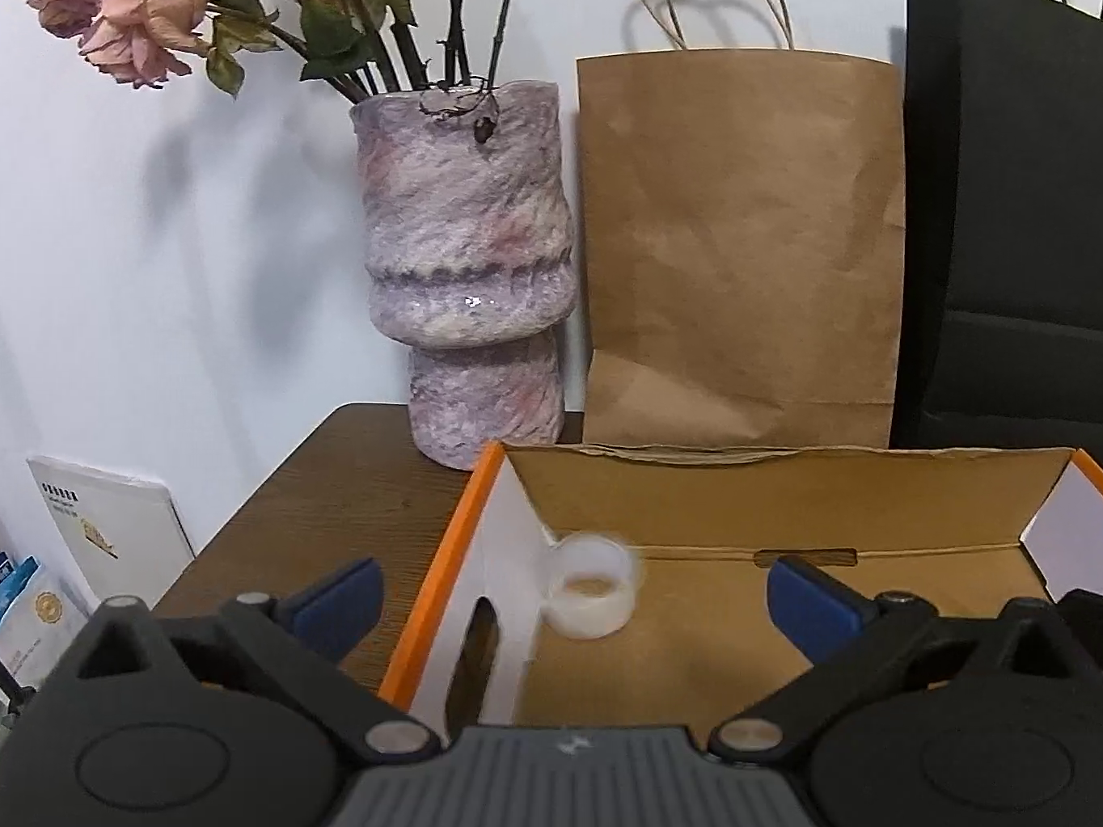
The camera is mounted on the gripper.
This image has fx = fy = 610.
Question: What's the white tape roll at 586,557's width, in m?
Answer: 0.043 metres.

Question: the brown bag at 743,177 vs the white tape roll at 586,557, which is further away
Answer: The brown bag.

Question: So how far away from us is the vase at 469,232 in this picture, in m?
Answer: 0.306 metres.

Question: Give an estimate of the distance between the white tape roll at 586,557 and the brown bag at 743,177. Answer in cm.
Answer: 23.1 centimetres.

